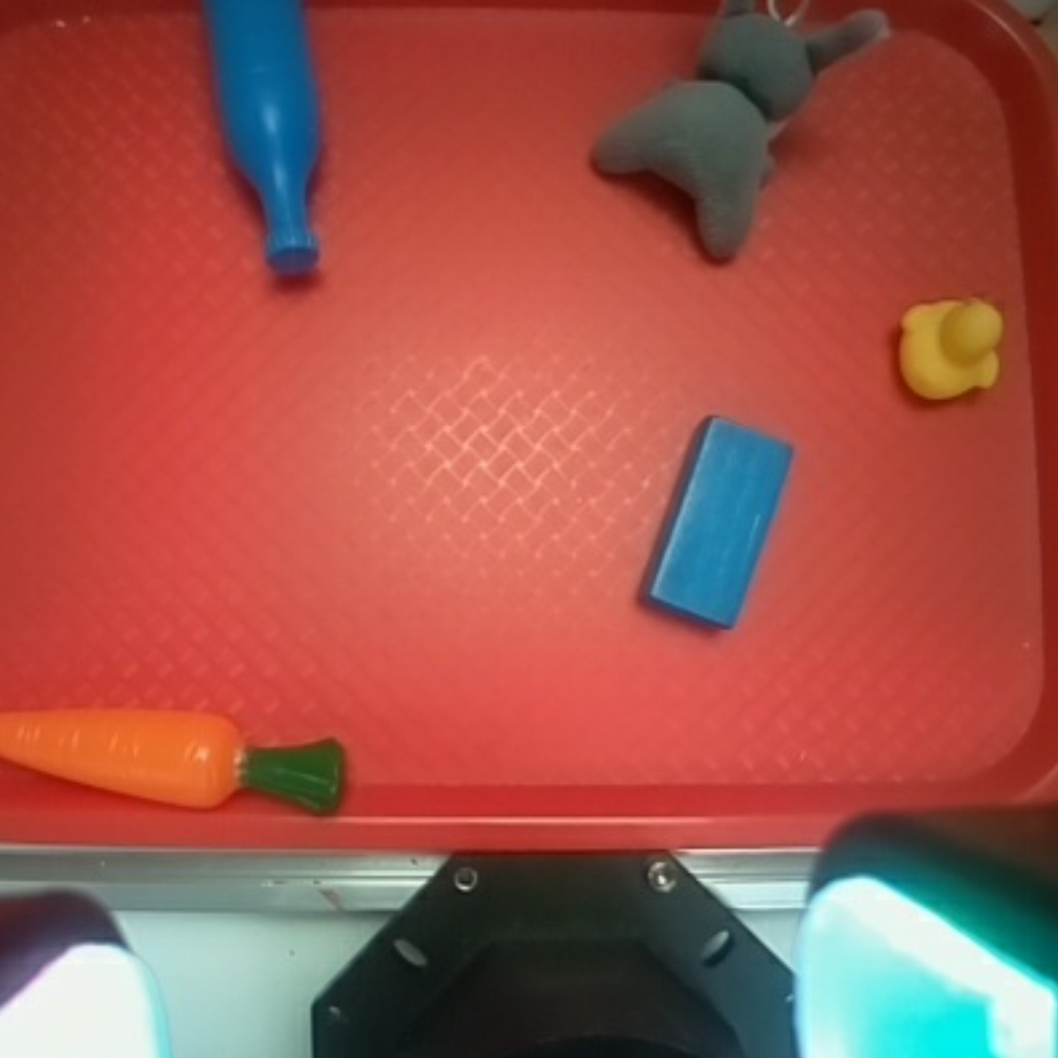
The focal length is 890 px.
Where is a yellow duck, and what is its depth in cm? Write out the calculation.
Pixel: (952, 338)
Endpoints: (952, 301), (952, 397)
Size in pixels = 397 - 301 = 96 px
Actual size ≈ 3.0 cm
Depth = focal length * actual size / size in pixels = 890 * 3.0 / 96 = 27.8 cm
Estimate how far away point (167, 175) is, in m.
0.291
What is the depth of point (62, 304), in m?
0.288
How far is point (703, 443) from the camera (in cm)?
27.5
